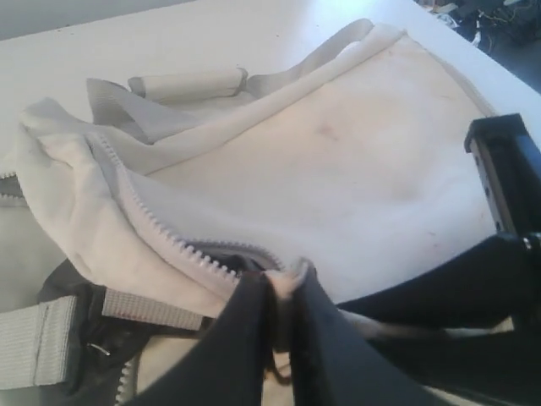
Depth to pixel column 63, row 52, please.
(A) 47 cm (B) 30 cm
(A) 47 cm
Depth to pixel column 187, row 24, please.
(A) 10 cm (B) 57 cm (C) 32 cm (D) 17 cm
(B) 57 cm
Depth to pixel column 273, row 314, please.
(A) 5 cm (B) 2 cm (C) 10 cm
(C) 10 cm
Depth to pixel column 156, row 43, please.
(A) 52 cm (B) 27 cm (C) 13 cm
(A) 52 cm
Depth to pixel column 517, row 31, please.
(A) 109 cm (B) 482 cm (C) 1013 cm (D) 230 cm
(D) 230 cm
